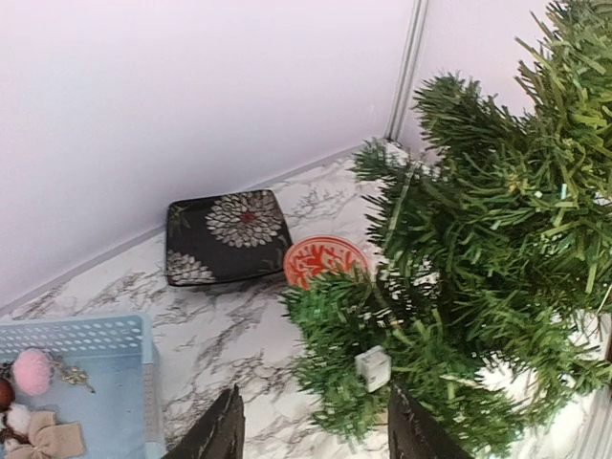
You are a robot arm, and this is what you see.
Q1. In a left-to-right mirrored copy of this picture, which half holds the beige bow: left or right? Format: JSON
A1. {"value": "right"}

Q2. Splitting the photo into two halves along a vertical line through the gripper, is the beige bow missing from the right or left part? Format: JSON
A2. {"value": "right"}

